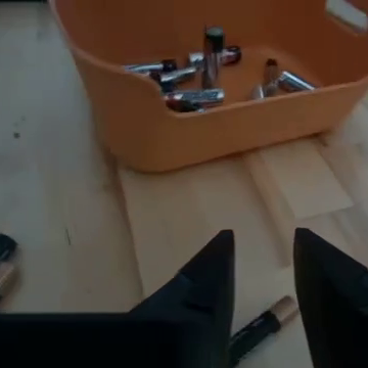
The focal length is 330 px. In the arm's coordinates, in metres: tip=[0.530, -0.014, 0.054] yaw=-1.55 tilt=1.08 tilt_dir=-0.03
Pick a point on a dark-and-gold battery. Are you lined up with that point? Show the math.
Dark-and-gold battery: pixel (261, 324)
Going straight down, the gripper lands at: (234, 313)
Gap right in the image: about 0.011 m
Gap up in the image: about -0.007 m
Image right, in the arm's axes = (cos(yaw), sin(yaw)) = (cos(-1.55), sin(-1.55)) = (0.021, -1.000)
Image up, in the arm's axes = (-sin(yaw), cos(yaw)) = (1.000, 0.021)
Move = gap right * image right + gap up * image up = 0.011 * (0.021, -1.000) + (-0.007) * (1.000, 0.021) = (-0.007, -0.011) m
Goal = tip + move = (0.530, -0.014) + (-0.007, -0.011) = (0.523, -0.025) m
Distance to move = sqrt((-0.007)^2 + (-0.011)^2) = 0.013 m
Lined up (within 0.02 m)? 0.013 < 0.02, so yes
